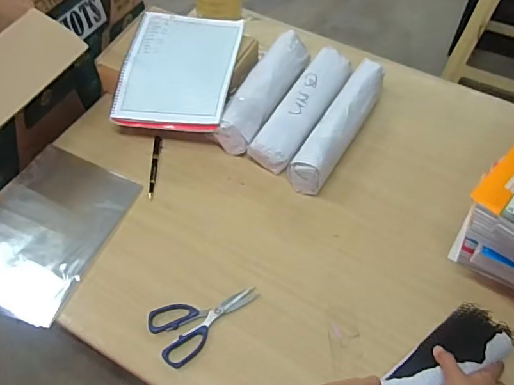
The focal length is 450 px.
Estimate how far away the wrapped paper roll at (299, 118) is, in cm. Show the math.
Edge pixels: (340, 53), (261, 165)
True size ≈ 28.2 cm
Apparent size = sqrt((340 - 261)^2 + (165 - 53)^2) = 137 px
Distance from the camera = focal length * true size / apparent size = 450 * 28.2 / 137 = 92.6 cm
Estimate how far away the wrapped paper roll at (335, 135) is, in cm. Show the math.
Edge pixels: (380, 64), (295, 191)
True size ≈ 30.2 cm
Apparent size = sqrt((380 - 295)^2 + (191 - 64)^2) = 153 px
Distance from the camera = focal length * true size / apparent size = 450 * 30.2 / 153 = 88.8 cm
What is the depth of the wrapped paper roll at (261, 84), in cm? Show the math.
Edge pixels: (300, 39), (222, 148)
True size ≈ 28.4 cm
Apparent size = sqrt((300 - 222)^2 + (148 - 39)^2) = 134 px
Distance from the camera = focal length * true size / apparent size = 450 * 28.4 / 134 = 95.4 cm
